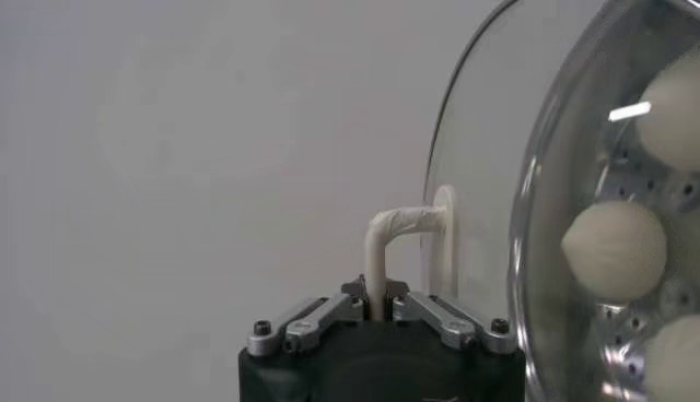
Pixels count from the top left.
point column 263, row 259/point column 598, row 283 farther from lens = point column 263, row 259
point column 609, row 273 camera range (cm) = 25.0
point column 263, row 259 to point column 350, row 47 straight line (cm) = 32.5
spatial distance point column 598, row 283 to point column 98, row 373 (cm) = 57.1
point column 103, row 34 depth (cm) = 49.3
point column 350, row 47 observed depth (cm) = 51.8
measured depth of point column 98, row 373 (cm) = 46.3
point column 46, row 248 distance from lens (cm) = 46.7
